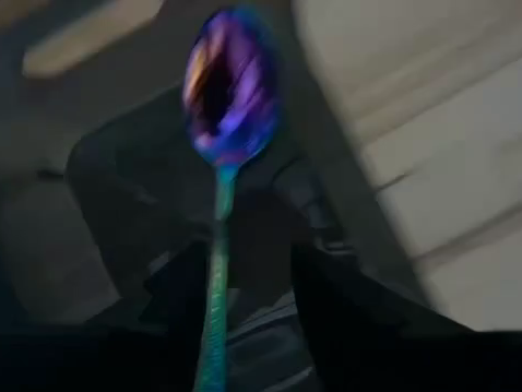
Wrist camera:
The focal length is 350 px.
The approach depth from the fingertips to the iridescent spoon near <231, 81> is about six centimetres.
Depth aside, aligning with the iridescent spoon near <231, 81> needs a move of one centimetre left and five centimetres up.
